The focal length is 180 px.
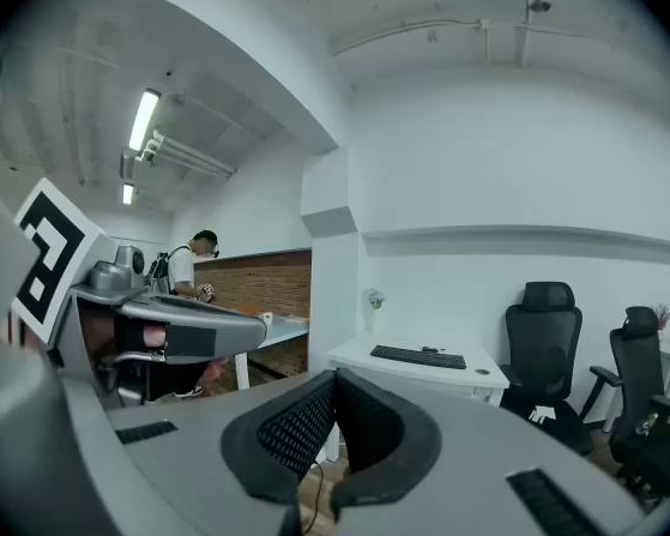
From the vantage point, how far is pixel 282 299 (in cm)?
186.3

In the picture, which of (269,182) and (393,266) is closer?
(393,266)

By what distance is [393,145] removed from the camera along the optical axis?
122.8 cm

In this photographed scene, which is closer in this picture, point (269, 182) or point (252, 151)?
point (269, 182)

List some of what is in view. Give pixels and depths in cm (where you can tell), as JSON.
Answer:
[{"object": "keyboard", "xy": [418, 357], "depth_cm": 74.7}, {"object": "person", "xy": [183, 269]}]

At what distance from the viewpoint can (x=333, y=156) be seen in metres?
1.27

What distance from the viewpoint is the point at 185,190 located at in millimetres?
3229

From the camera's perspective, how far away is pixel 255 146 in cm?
227.4

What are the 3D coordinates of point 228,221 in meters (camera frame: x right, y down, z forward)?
(-1.503, -0.674, 2.333)

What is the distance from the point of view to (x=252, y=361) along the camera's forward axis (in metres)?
2.00

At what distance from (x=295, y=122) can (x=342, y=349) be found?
57.76 inches

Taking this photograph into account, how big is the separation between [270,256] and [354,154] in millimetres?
1366

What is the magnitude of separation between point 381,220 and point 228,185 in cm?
254.9

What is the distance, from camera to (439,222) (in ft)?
3.40

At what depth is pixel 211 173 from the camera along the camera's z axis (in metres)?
2.39

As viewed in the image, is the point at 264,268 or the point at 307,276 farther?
the point at 264,268

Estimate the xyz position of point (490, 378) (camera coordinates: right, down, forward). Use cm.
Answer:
(61.8, 42.9, 50.4)

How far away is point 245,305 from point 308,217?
1531 mm
